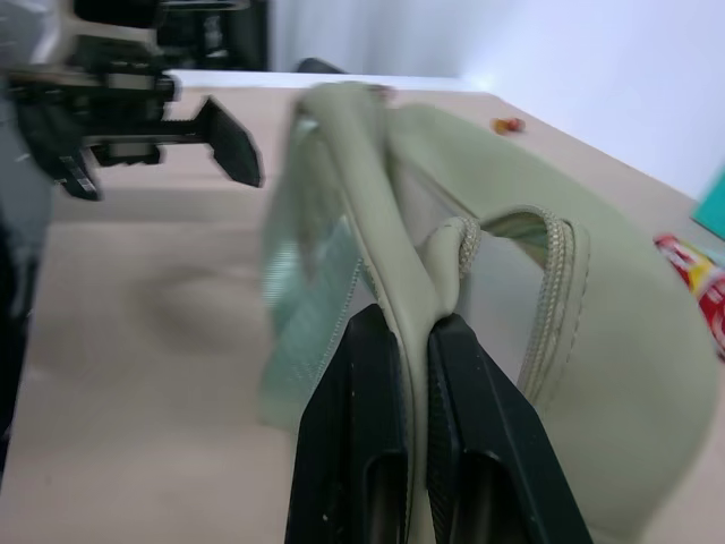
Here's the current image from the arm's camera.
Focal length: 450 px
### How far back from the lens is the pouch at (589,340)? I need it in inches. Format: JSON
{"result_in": 3.6}

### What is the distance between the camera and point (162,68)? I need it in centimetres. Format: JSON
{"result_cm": 24.1}

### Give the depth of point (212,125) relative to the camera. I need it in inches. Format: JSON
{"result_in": 10.1}

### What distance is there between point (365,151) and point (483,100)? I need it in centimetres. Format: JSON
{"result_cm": 84.5}

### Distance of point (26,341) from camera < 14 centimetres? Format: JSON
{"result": false}

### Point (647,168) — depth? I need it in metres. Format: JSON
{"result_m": 0.669}

